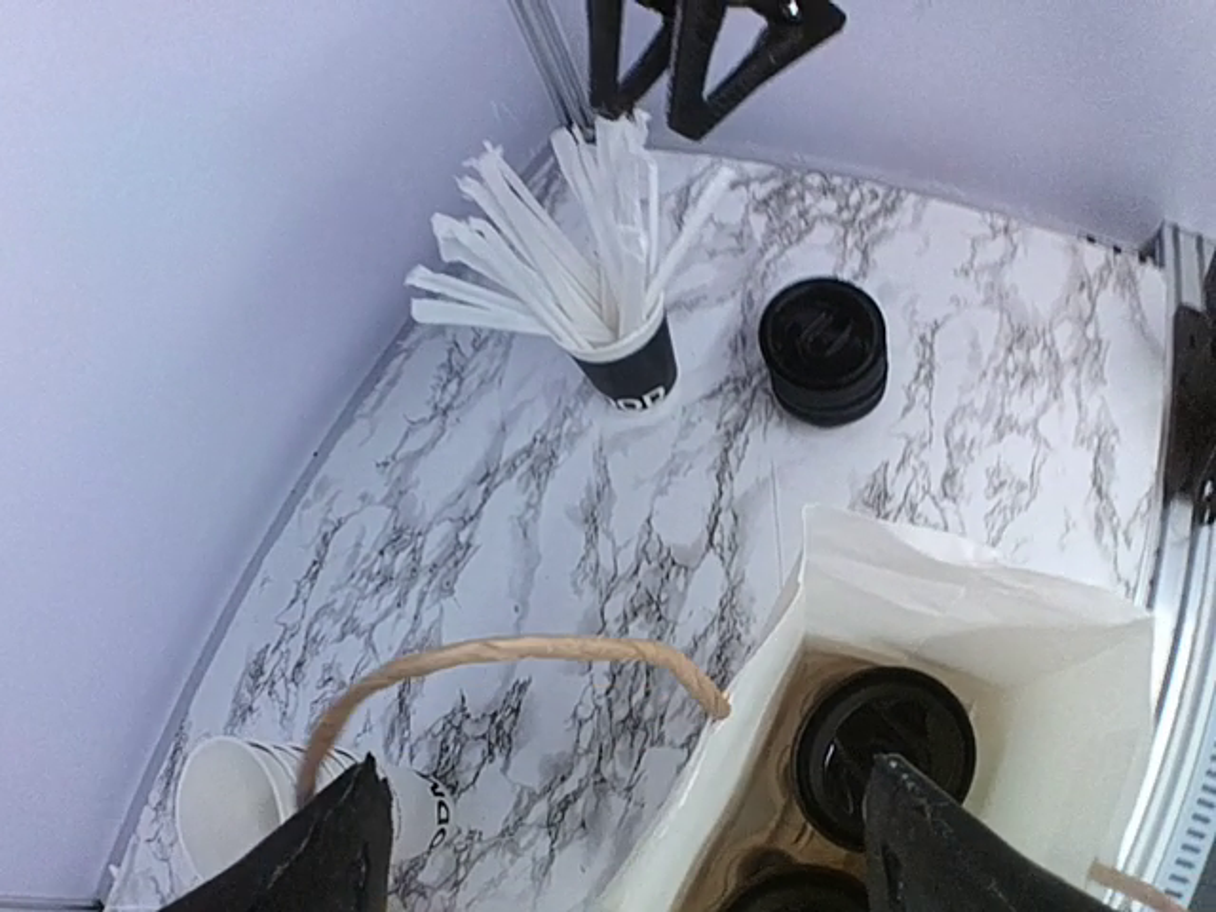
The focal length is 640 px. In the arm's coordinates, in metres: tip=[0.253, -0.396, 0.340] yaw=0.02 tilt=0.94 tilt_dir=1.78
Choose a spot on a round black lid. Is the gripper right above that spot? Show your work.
Round black lid: pixel (821, 327)
Spot straight below the gripper: (756, 782)
Error right in the picture: about 0.079 m
Error up in the picture: about 0.292 m
Picture right, in the arm's axes = (cos(yaw), sin(yaw)) = (cos(0.02), sin(0.02)) = (1.000, 0.020)
Picture up, in the arm's axes = (-sin(yaw), cos(yaw)) = (-0.020, 1.000)
Move = error right * picture right + error up * picture up = 0.079 * (1.000, 0.020) + 0.292 * (-0.020, 1.000) = (0.073, 0.294) m
Goal = tip + move = (0.253, -0.396) + (0.073, 0.294) = (0.326, -0.102) m
Length of the move = sqrt(0.073^2 + 0.294^2) = 0.303 m
Lined up (within 0.02 m)? 0.303 >= 0.02, so no
